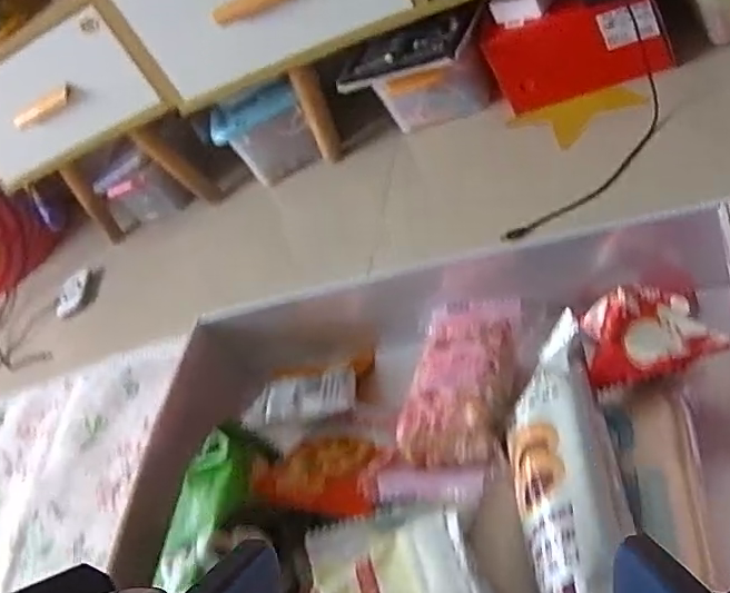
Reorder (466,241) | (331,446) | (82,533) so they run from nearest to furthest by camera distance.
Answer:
(331,446) → (82,533) → (466,241)

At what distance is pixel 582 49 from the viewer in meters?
0.984

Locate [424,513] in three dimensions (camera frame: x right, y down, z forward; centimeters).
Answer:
(2.0, 7.3, 27.4)

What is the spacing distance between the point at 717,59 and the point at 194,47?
2.240 feet

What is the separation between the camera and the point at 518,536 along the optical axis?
0.254 metres

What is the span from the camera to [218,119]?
3.970 feet

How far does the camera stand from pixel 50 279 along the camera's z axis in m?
1.451

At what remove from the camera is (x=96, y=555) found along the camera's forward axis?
1.287ft

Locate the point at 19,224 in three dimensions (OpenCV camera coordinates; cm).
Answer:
(-65.8, -14.4, 148.3)

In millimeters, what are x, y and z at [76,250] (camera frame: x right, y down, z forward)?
(-531, -88, 1464)

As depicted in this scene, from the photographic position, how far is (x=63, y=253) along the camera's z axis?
148.5cm

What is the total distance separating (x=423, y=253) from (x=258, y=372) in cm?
58.7

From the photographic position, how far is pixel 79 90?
1149mm

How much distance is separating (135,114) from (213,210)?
0.699ft

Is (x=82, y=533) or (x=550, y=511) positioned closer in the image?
(x=550, y=511)

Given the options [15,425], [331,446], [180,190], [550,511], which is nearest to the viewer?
[550,511]

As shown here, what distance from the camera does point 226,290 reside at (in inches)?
44.75

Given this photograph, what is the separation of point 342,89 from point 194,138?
30.0 cm

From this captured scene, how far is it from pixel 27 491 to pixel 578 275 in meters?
0.337

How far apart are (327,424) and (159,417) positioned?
3.17 inches

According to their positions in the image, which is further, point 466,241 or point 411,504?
point 466,241

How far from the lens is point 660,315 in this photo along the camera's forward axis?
28.5 centimetres

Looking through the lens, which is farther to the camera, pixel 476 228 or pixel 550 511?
pixel 476 228
